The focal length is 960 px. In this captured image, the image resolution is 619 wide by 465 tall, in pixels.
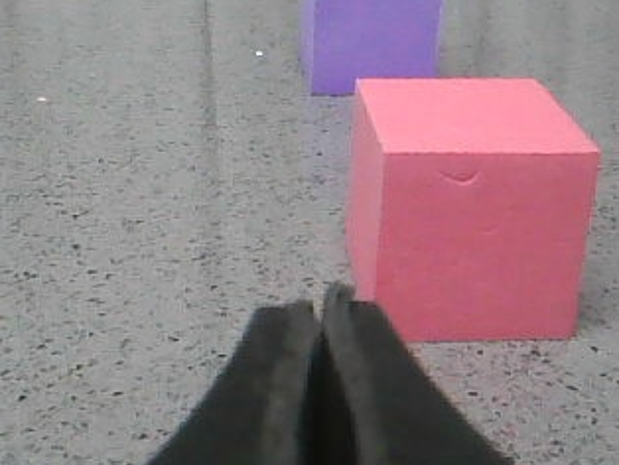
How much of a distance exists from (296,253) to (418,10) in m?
0.17

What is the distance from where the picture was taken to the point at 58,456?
23.7cm

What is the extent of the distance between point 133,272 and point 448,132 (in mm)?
114

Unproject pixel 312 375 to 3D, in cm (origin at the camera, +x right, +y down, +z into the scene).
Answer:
(0.0, 1.5, 10.6)

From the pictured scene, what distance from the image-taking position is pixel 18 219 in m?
0.34

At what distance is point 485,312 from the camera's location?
10.92 inches

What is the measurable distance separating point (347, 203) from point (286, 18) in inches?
11.21

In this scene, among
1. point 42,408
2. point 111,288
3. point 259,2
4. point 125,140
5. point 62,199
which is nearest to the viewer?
point 42,408

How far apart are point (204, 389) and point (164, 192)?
0.398 ft

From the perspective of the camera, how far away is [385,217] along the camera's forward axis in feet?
0.86

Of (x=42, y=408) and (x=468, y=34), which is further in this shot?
(x=468, y=34)

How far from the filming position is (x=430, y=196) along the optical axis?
10.16 inches

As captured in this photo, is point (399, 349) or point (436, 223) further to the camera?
point (436, 223)

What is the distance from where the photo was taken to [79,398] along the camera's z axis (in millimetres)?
256

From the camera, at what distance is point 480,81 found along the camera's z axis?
302 mm

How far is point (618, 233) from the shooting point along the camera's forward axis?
0.34 m

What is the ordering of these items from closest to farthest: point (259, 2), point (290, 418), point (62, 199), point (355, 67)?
1. point (290, 418)
2. point (62, 199)
3. point (355, 67)
4. point (259, 2)

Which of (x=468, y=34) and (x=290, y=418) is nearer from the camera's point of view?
(x=290, y=418)

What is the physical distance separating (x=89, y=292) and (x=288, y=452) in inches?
8.83

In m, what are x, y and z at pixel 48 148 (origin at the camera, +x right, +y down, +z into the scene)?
(-0.107, -0.035, 0.397)

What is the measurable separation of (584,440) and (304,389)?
16.6cm

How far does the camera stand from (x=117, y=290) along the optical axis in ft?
0.99

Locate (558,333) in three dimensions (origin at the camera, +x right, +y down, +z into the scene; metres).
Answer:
(0.072, 0.029, 0.283)
